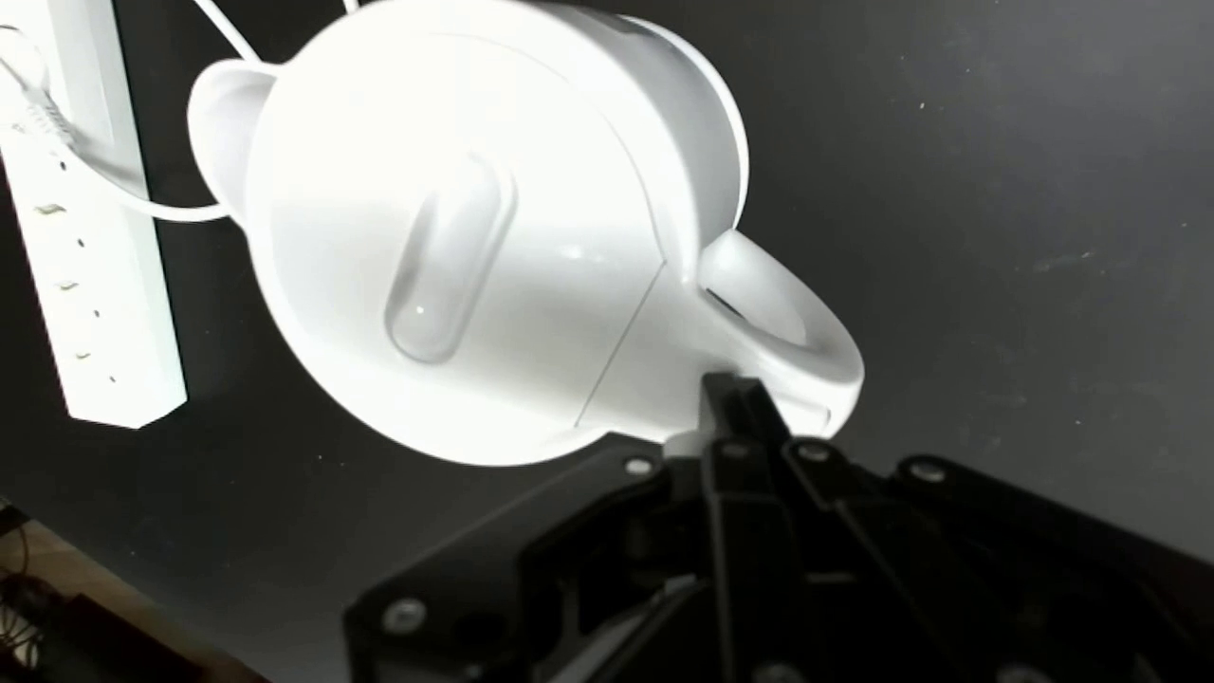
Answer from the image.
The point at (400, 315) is 182 mm above the tabletop.
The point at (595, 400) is 177 mm above the tabletop.
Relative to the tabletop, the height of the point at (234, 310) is 0 mm.
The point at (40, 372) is 0 mm above the tabletop.
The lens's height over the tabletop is 339 mm.
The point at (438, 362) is 181 mm above the tabletop.
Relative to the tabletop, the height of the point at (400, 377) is 181 mm.
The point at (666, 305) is 171 mm above the tabletop.
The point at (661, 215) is 171 mm above the tabletop.
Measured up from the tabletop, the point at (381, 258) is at 180 mm.
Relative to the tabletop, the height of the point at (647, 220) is 171 mm.
